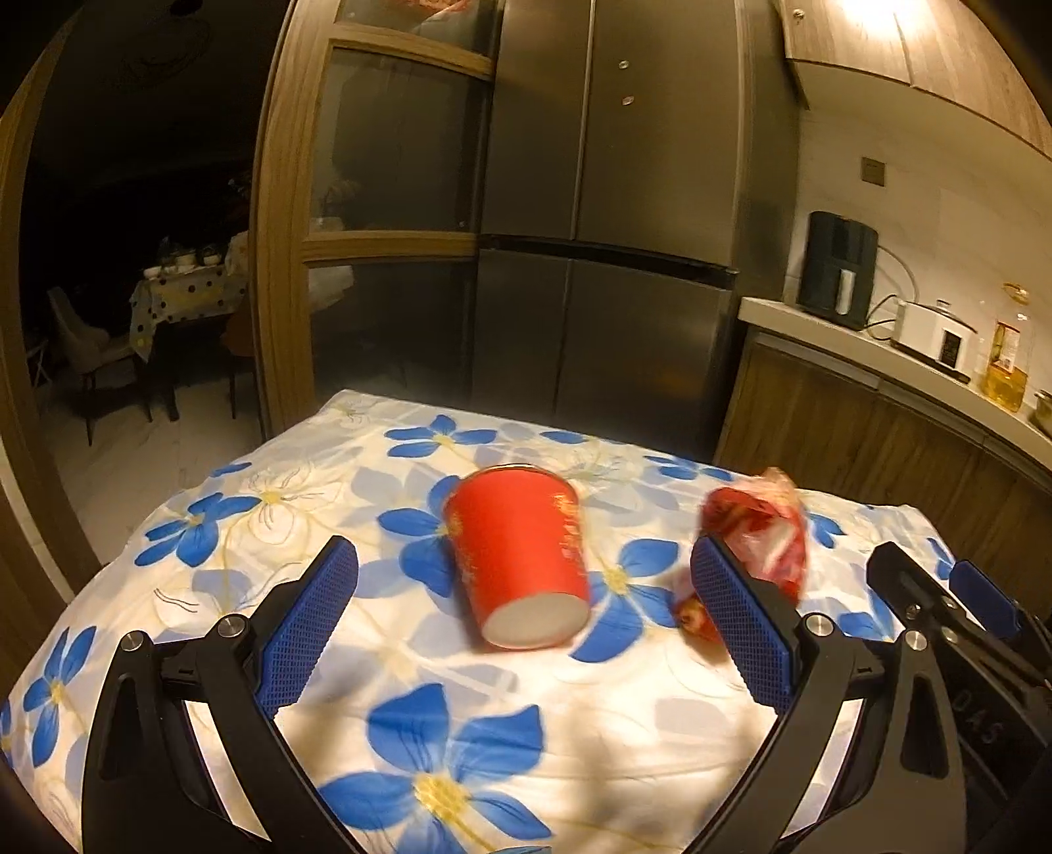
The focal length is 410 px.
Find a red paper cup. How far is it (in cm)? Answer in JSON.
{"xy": [513, 520], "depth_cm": 19.1}
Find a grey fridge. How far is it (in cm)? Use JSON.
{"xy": [626, 205], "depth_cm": 72.0}
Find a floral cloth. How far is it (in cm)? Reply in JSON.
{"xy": [436, 742], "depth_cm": 12.7}
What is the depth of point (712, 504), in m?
0.194
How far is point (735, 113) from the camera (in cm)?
49.3
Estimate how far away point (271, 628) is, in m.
0.064
